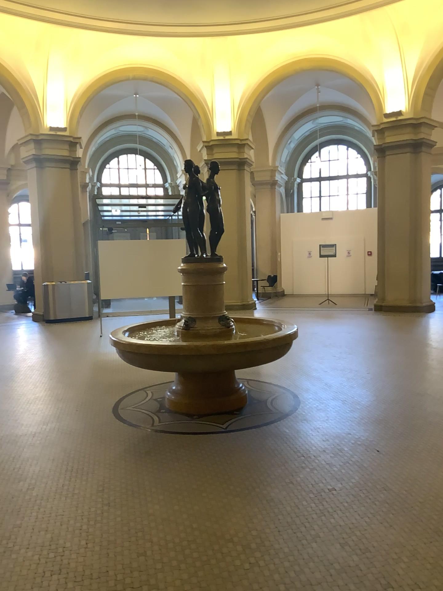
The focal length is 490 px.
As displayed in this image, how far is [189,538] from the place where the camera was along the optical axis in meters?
2.70

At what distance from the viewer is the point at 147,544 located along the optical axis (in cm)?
264

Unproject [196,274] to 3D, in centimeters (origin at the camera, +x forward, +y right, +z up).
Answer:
(495, -25, 14)

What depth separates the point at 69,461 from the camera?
12.2 feet

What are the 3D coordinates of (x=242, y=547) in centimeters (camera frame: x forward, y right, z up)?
(260, 12, -137)

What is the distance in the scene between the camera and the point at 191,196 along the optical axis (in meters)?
4.92

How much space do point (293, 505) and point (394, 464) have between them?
973mm

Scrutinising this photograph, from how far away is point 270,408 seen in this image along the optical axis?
4.84m

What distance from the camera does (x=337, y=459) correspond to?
364cm

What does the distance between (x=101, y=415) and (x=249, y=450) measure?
5.42ft

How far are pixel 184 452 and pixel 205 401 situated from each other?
40.2 inches

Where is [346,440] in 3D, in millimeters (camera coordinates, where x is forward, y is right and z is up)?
(3977, 1021, -1234)

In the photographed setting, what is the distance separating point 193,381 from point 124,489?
1719 millimetres

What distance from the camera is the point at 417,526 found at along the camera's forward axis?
2.75 m

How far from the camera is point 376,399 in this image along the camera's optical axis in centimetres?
489

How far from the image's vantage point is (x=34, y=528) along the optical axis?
2832 mm
